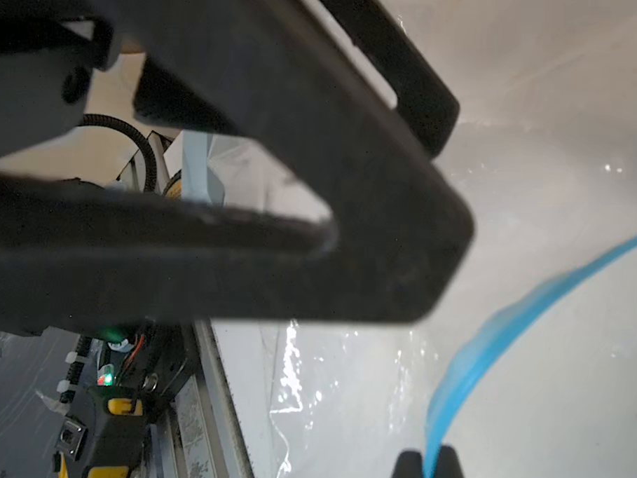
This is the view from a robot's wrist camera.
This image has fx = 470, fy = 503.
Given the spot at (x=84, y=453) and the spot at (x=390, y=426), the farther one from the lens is the spot at (x=84, y=453).
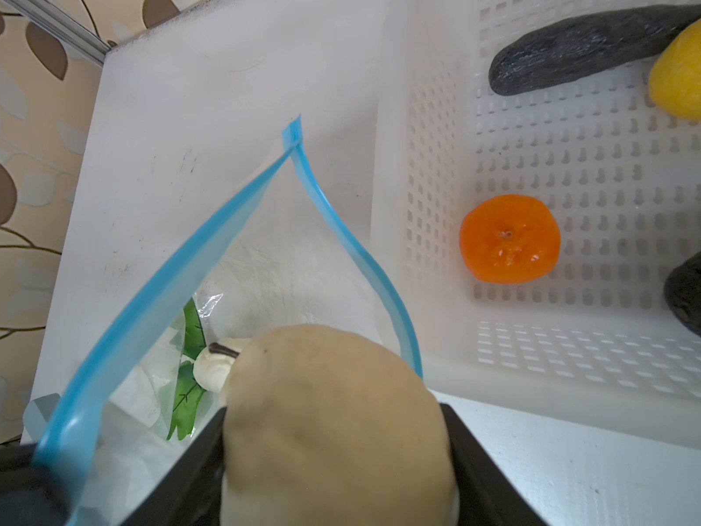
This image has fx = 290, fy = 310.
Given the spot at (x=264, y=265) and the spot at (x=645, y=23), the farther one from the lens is the spot at (x=264, y=265).
